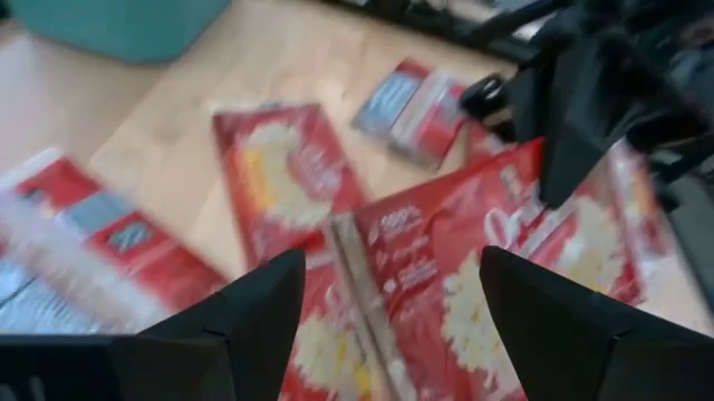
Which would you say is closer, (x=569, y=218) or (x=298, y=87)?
(x=569, y=218)

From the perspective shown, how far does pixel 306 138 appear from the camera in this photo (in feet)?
1.094

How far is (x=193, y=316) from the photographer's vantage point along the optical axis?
0.214ft

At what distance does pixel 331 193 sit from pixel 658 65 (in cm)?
22.3

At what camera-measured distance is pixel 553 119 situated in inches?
6.76

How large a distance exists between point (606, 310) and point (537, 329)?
1.6cm

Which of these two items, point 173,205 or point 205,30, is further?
point 205,30

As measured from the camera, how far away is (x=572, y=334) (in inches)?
2.62

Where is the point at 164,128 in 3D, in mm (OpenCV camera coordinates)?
(-172, -67, 316)

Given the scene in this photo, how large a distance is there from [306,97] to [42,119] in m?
0.227

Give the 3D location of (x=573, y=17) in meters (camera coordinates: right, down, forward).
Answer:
(0.109, -0.095, 0.182)

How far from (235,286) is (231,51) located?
39.2 centimetres

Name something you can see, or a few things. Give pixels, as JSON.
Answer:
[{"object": "bag", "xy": [463, 312]}]

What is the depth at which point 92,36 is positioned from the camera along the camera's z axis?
0.323 metres

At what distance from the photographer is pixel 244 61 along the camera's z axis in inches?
15.64

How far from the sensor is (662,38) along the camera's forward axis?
0.532ft

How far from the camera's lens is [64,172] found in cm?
26.2

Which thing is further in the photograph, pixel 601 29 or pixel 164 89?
pixel 164 89
